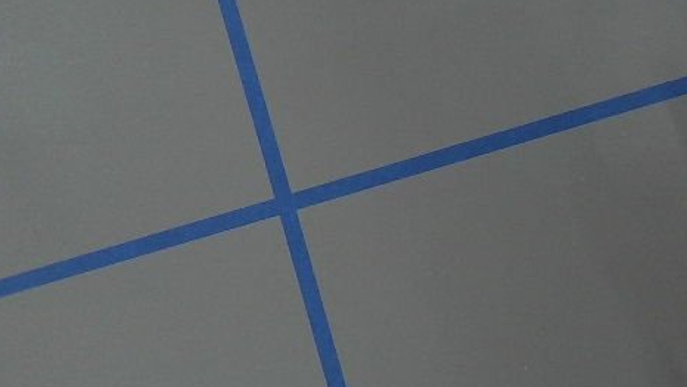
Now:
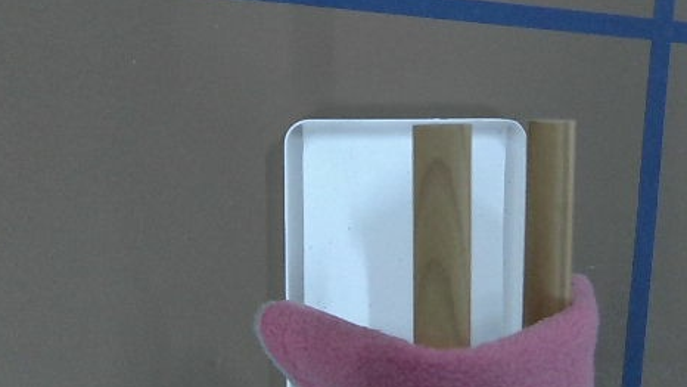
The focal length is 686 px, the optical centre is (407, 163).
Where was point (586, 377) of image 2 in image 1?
out of view
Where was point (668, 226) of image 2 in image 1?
out of view
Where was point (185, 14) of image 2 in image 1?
[601, 135]
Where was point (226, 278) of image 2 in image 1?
out of view
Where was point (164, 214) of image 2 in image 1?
[641, 277]
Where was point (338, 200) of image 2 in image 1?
out of view
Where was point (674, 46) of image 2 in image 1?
out of view
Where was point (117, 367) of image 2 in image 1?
out of view
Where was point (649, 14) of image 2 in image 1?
out of view
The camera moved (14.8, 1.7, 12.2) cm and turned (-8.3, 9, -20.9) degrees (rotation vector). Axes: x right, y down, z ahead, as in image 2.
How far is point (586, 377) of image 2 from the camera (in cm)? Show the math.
Match in image 1: out of view, so can't triangulate
Depth ≈ 17.0 cm
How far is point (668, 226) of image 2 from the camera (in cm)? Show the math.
Match in image 1: out of view, so can't triangulate
Depth ≈ 32.7 cm
